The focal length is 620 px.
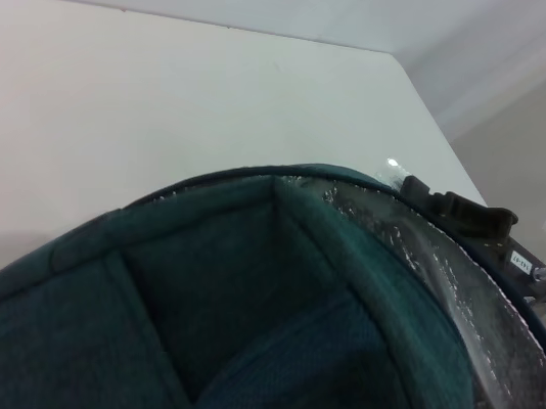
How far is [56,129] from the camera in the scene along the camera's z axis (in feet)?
1.376

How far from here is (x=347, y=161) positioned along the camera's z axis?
26.50 inches

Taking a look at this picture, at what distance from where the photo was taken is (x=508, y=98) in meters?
1.613

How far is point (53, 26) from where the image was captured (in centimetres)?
46.5

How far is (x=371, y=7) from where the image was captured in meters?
0.739

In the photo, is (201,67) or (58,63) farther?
(201,67)

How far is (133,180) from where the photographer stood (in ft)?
1.456

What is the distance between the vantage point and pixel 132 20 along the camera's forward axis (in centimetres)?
53.2

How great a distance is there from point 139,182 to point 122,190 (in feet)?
0.059

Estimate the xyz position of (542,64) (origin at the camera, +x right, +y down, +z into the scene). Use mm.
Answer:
(622, -323, 1441)

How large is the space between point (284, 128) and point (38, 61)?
0.825 ft

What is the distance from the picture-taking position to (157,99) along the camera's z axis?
506 millimetres

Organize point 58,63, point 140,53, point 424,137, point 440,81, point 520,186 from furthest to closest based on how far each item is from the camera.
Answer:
point 520,186
point 440,81
point 424,137
point 140,53
point 58,63

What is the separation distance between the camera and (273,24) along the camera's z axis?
66.9 centimetres

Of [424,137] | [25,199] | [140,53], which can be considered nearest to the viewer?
[25,199]

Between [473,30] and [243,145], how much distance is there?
1.952ft

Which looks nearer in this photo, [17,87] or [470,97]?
[17,87]

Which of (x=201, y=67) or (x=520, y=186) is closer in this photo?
(x=201, y=67)

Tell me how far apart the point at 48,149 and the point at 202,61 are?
8.30 inches

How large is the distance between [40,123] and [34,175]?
0.043 metres

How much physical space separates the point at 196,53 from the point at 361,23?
0.900 ft

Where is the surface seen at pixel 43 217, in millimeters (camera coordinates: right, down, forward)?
(-137, 8, 378)

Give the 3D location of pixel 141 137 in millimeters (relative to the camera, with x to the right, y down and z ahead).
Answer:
(-99, -50, 471)
